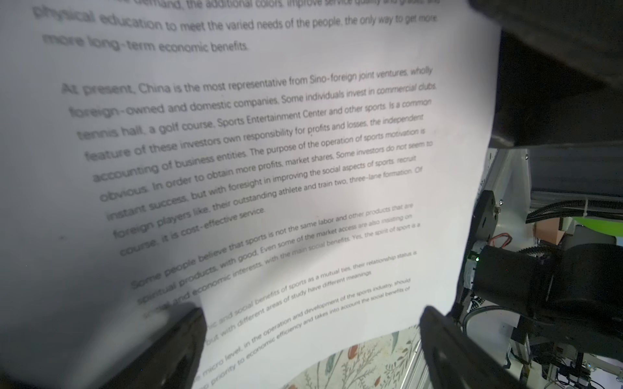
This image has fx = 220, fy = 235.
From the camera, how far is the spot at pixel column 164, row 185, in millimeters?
82 mm.

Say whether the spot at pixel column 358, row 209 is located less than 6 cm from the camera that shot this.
Nope.

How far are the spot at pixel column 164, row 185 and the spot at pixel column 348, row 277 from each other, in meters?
0.110 m.

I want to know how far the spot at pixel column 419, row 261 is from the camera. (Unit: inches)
6.0 in.

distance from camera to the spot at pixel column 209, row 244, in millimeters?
96 mm.

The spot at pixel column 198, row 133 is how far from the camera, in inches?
3.3 in.

